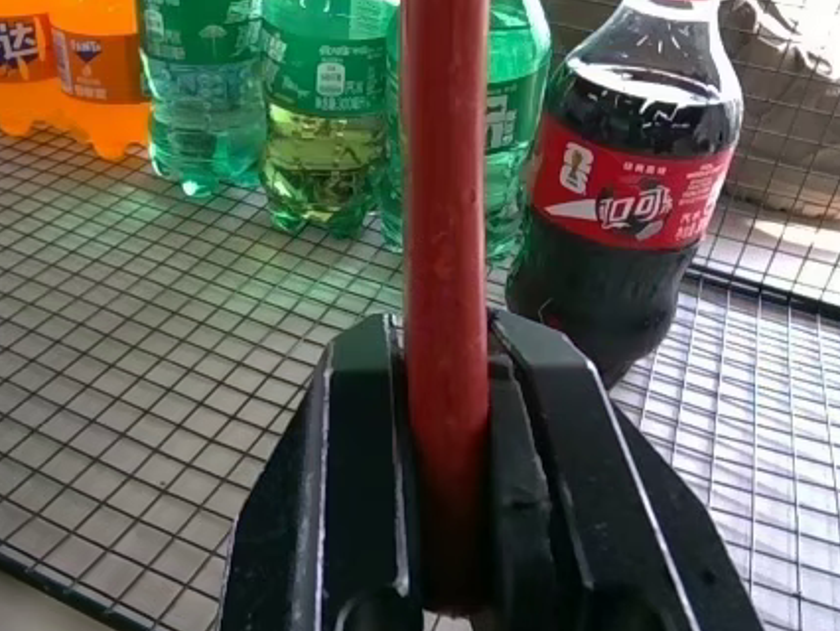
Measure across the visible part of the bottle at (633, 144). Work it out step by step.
Actual span: about 5.7 cm
Edge pixels: (543, 114), (724, 175)
Span in pixels = sqrt((724 - 543)^2 + (175 - 114)^2) = 191 px
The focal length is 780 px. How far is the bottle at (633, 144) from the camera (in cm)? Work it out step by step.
Distance from the camera = focal length * actual span / span in pixels = 780 * 5.7 / 191 = 23.3 cm
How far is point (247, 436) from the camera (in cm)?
25.0
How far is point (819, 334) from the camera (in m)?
0.33
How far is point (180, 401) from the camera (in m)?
0.26
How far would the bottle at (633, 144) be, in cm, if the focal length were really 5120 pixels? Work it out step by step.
Distance from the camera = focal length * actual span / span in pixels = 5120 * 5.7 / 191 = 152.8 cm
